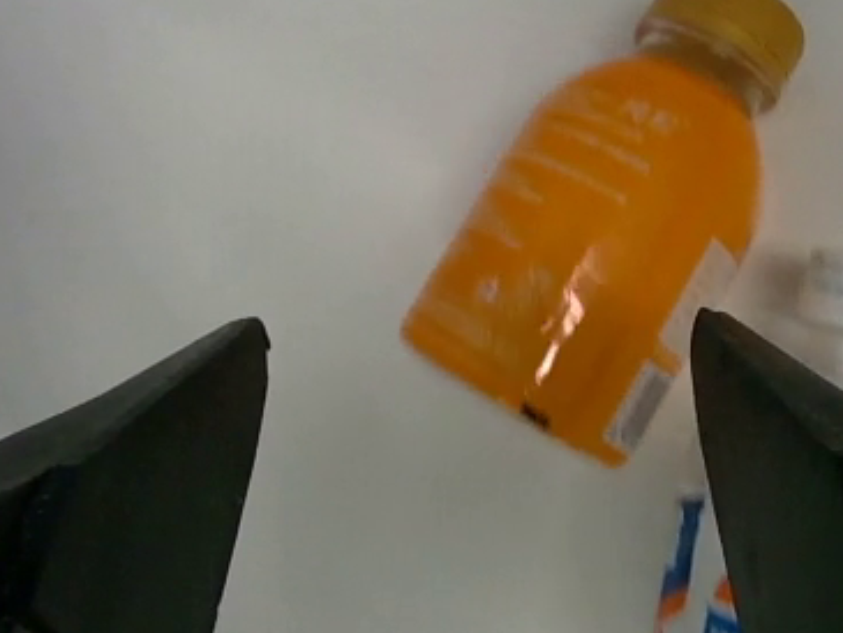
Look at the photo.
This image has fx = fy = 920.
The stubby orange bottle at pixel x=599, y=234 should sit in the middle of the final image. Trimming is not allowed, only adding canvas: which side, right or left?
Options: right | left
right
Of left or right, which half of the picture contains the stubby orange bottle at pixel x=599, y=234?
Options: right | left
right
